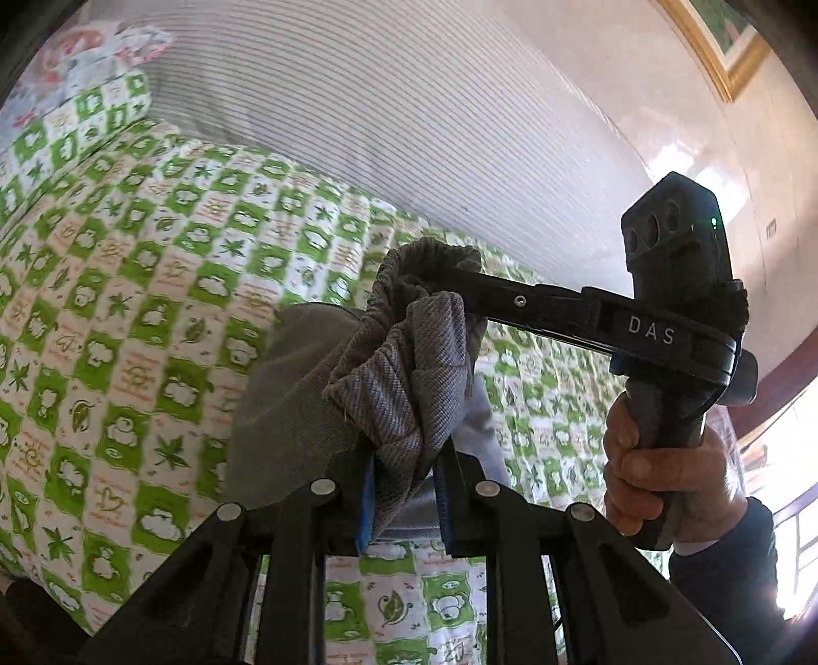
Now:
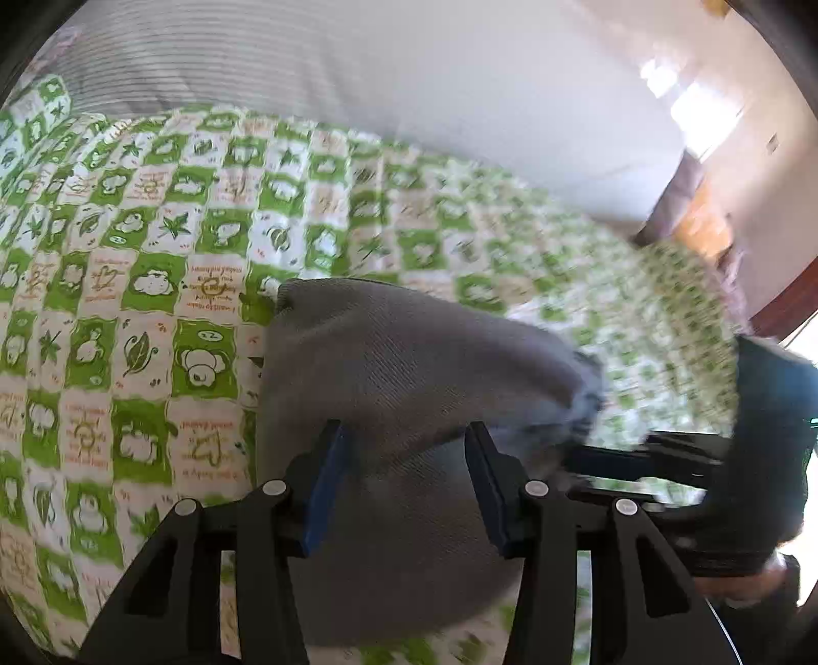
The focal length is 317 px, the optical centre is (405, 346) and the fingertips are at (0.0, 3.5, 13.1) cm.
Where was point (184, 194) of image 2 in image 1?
[242, 224]
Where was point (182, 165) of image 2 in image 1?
[242, 200]
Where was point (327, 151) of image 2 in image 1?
[353, 213]
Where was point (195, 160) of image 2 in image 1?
[253, 199]
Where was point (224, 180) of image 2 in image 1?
[273, 221]
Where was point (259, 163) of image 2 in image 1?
[301, 214]
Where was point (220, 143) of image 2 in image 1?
[273, 189]
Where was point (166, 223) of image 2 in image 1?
[226, 243]
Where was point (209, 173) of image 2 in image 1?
[262, 213]
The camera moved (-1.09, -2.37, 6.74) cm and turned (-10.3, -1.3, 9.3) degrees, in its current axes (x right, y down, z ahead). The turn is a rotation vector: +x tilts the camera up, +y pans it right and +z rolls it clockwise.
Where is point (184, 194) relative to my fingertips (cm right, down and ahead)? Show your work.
In image 1: (242, 224)
Lens distortion: too large to triangulate
Depth ≈ 15.5 cm
Right of the camera ≈ -14.7 cm
Down from the camera ≈ -10.2 cm
Offset = (right, down, depth) - fingertips = (-14.7, -10.2, 15.5) - (0.0, 3.5, 13.1) = (-14.7, -13.7, 2.4) cm
Between the fingers? no
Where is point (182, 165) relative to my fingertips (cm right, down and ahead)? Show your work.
In image 1: (242, 200)
Lens distortion: too large to triangulate
Depth ≈ 15.8 cm
Right of the camera ≈ -16.2 cm
Down from the camera ≈ -13.1 cm
Offset = (right, down, depth) - fingertips = (-16.2, -13.1, 15.8) - (0.0, 3.5, 13.1) = (-16.2, -16.6, 2.7) cm
Between the fingers? no
